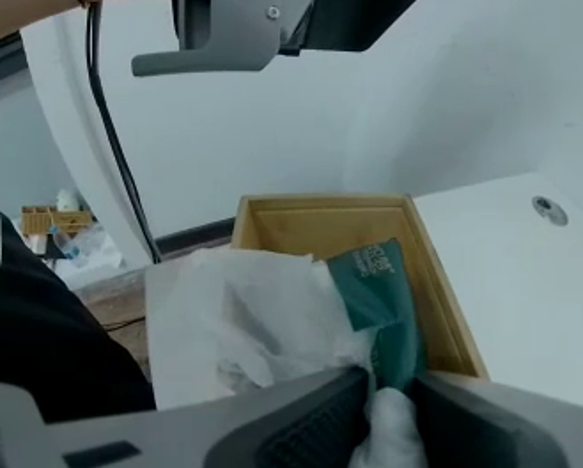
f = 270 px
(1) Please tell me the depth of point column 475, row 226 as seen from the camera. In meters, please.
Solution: 0.273 m
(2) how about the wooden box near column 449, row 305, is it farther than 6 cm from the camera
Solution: yes
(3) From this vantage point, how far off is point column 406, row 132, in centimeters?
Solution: 69.7 cm
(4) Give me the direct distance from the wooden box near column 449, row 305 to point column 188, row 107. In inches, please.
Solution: 34.8 in
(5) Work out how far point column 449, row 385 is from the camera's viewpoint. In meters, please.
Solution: 0.077 m
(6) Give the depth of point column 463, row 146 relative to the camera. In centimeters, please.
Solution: 50.2 cm
